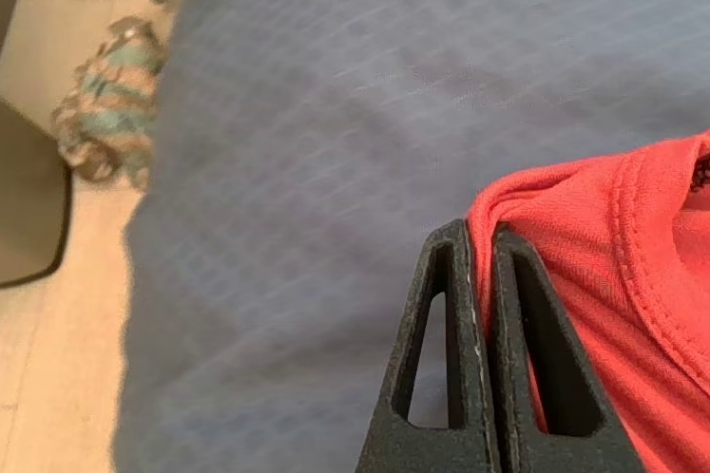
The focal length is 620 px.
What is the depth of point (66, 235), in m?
0.90
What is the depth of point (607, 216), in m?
0.12
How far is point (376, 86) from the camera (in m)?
0.17
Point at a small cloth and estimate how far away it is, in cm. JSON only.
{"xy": [105, 110], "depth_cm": 85.4}
